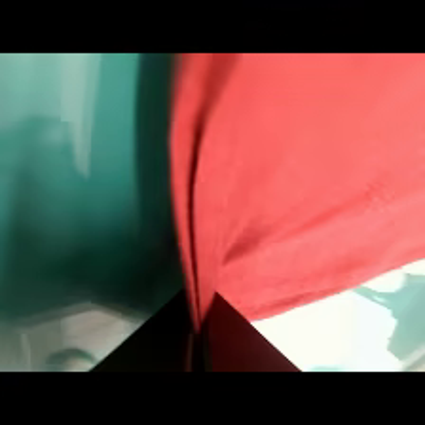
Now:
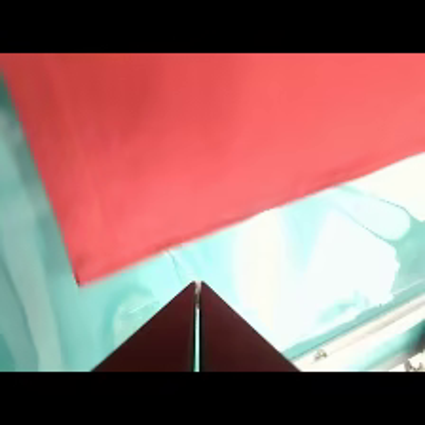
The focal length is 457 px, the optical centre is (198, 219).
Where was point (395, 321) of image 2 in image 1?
out of view
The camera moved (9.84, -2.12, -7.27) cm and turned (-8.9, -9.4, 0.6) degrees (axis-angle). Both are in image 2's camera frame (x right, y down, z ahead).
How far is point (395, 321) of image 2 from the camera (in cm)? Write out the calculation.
In image 1: out of view, so can't triangulate
Depth by eye ≈ 55.3 cm
